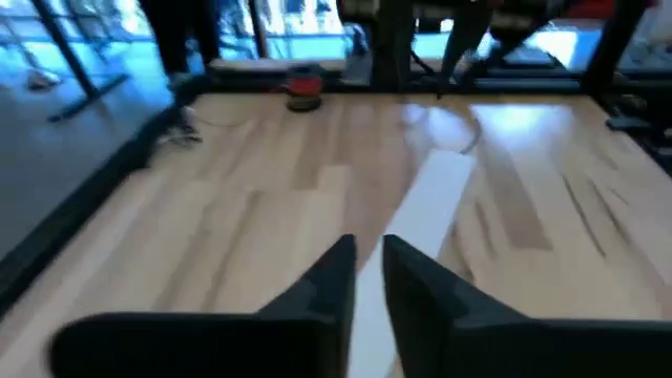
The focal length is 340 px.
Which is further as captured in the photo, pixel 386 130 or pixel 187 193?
pixel 386 130

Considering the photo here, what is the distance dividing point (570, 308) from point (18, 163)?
295.3cm

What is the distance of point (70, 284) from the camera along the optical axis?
0.356m

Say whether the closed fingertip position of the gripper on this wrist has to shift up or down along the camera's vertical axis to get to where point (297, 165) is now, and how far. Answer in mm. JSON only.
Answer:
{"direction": "up", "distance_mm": 60}

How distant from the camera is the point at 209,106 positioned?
0.649 m

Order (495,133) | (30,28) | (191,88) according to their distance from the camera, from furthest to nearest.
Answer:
(30,28) → (191,88) → (495,133)

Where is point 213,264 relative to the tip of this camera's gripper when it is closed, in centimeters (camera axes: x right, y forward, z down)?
(-14.6, 25.9, 5.7)

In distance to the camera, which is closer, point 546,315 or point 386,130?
point 546,315

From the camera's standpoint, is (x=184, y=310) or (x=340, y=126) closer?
(x=184, y=310)

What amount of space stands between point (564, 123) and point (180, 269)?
612 mm

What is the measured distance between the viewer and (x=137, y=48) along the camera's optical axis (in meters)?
3.451

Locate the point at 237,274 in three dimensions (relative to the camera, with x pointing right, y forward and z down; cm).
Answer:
(-10.6, 35.6, 8.5)

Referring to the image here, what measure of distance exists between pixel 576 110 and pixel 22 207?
250.3 centimetres

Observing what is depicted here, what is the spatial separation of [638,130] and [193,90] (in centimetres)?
78.0

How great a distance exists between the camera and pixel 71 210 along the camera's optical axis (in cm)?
41.7

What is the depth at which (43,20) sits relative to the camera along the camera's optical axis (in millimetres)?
2469

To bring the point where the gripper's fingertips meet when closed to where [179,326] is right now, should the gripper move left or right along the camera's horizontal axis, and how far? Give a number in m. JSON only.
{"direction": "left", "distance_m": 0.027}

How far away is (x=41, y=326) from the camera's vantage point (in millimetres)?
321

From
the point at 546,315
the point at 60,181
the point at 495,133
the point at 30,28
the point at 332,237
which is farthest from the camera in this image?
the point at 30,28

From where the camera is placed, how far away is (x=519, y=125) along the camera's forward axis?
559 millimetres

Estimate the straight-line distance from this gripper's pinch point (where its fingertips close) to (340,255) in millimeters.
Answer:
24

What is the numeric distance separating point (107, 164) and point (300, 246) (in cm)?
32.5

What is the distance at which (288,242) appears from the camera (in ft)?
1.270

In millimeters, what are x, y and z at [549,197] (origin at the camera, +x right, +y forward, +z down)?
(265, 425, 5)

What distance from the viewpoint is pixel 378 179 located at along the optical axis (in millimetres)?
464

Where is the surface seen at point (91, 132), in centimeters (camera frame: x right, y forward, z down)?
(-178.2, 242.6, -43.8)

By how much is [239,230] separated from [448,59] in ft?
0.952
